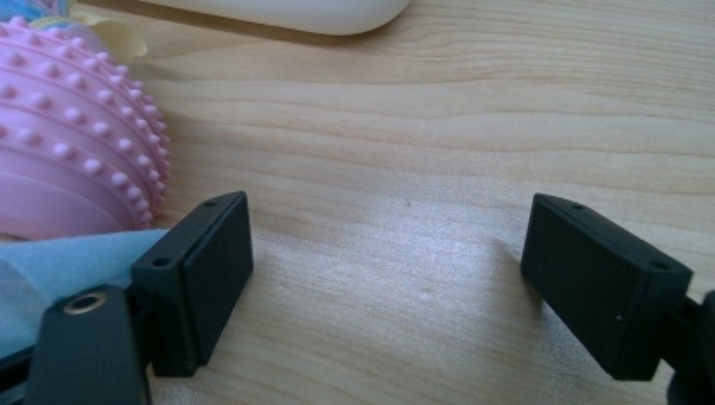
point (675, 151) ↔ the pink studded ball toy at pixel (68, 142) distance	167 mm
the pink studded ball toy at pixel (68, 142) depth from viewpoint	69 mm
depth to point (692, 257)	102 mm
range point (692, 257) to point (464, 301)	67 mm
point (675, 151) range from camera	119 mm
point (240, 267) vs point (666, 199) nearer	Point (240, 267)
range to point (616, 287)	63 mm
